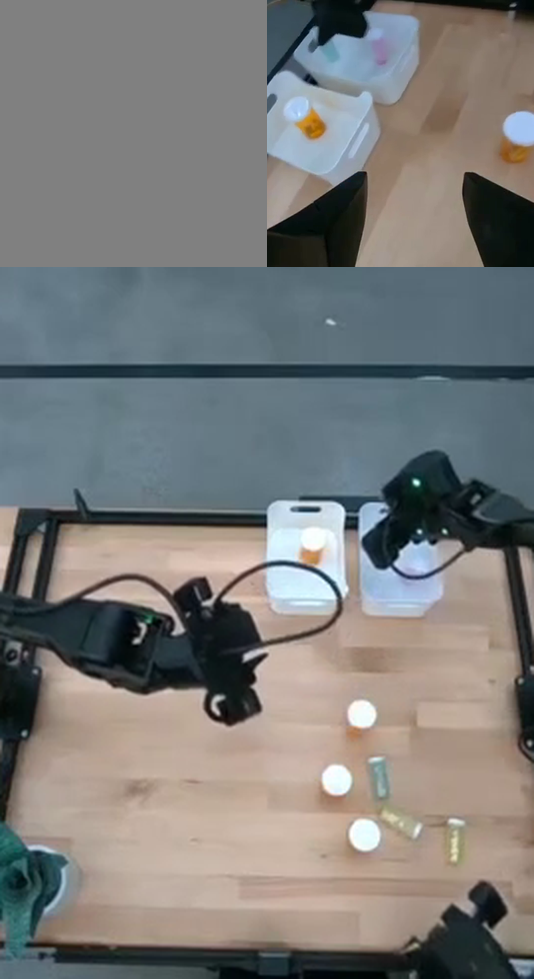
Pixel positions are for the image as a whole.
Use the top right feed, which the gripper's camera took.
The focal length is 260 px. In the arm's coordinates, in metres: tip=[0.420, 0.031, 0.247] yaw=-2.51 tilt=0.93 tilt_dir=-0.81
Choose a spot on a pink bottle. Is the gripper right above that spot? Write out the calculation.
Pink bottle: pixel (379, 48)
Going straight down, the gripper lands at: (437, 266)
Offset right in the picture ≈ -0.068 m
Offset up in the picture ≈ 0.359 m
Picture right, in the arm's axes = (cos(yaw), sin(yaw)) = (cos(-2.51), sin(-2.51)) = (-0.807, -0.590)
Picture up, in the arm's axes = (-sin(yaw), cos(yaw)) = (0.590, -0.807)
Move = offset right * picture right + offset up * picture up = -0.068 * (-0.807, -0.590) + 0.359 * (0.590, -0.807) = (0.267, -0.250) m
Target = tip + move = (0.420, 0.031) + (0.267, -0.250) = (0.687, -0.219) m
Length of the move = sqrt(0.267^2 + (-0.250)^2) = 0.366 m
Lined up (within 0.02 m)? 0.366 >= 0.02, so no
